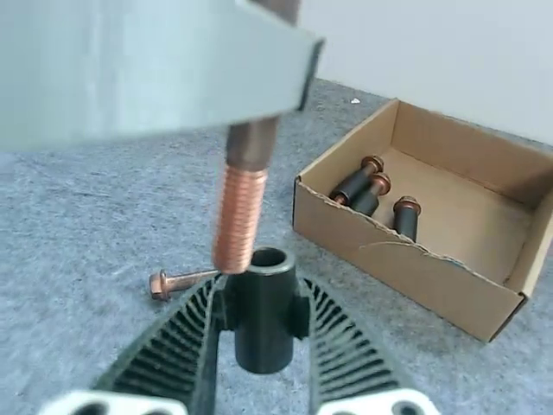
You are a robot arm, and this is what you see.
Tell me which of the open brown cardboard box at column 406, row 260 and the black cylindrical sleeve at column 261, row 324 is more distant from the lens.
the open brown cardboard box

